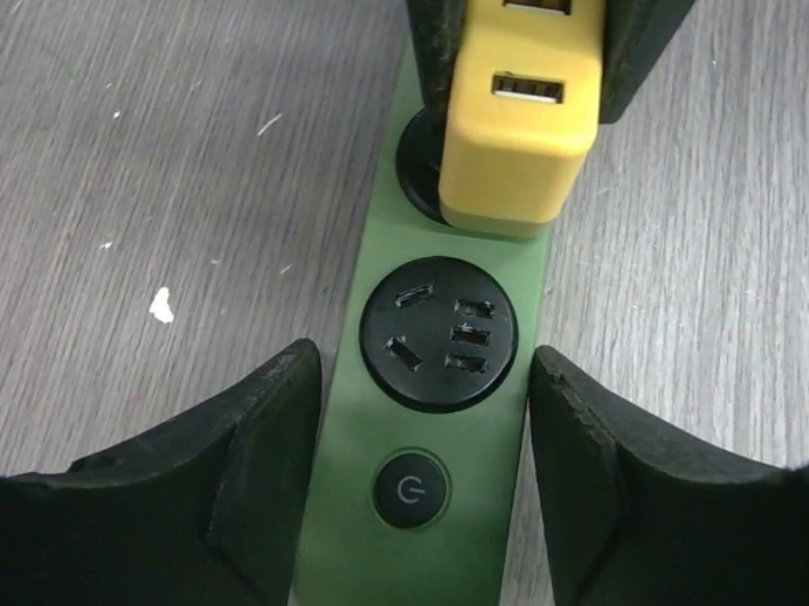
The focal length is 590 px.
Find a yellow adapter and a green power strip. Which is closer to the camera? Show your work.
Yellow adapter: at (527, 74), depth ≈ 10.0 cm
Green power strip: at (374, 564), depth ≈ 12.4 cm
Compare the depths: 10.0 < 12.4
Answer: yellow adapter
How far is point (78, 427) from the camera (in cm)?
16.4
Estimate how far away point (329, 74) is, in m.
0.19
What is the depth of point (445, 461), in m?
0.13
